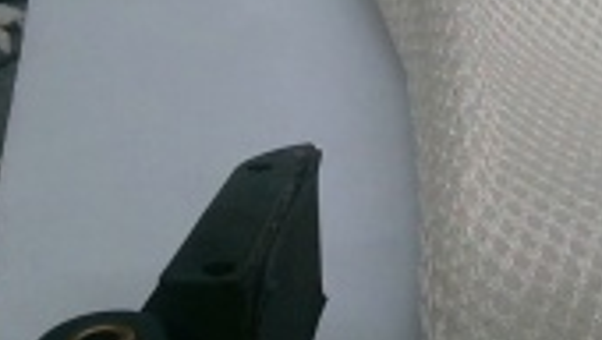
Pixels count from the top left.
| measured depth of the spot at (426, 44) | 176mm |
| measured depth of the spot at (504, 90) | 172mm |
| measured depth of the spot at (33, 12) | 204mm |
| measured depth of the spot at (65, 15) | 201mm |
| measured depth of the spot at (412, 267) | 145mm |
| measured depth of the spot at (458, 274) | 138mm |
